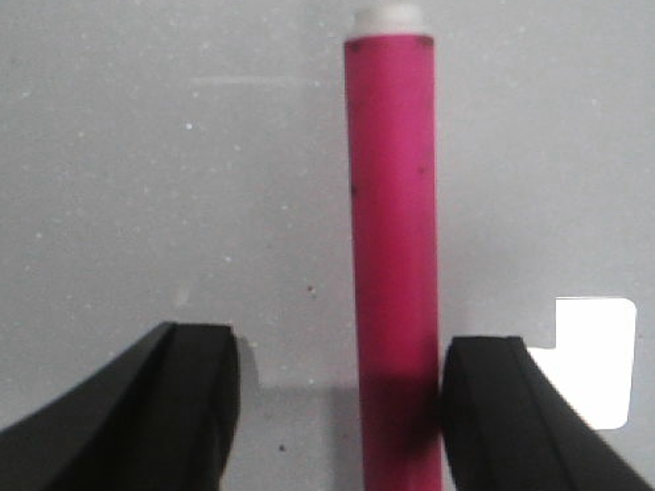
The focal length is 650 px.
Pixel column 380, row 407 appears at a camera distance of 12.0 centimetres.
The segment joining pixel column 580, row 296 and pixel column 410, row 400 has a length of 4.3 centimetres.
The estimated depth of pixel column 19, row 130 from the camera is 12.1 centimetres.
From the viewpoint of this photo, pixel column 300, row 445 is 13.5 centimetres away.
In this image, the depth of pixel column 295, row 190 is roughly 12.5 centimetres.
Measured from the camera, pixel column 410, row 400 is 11.9 centimetres away.
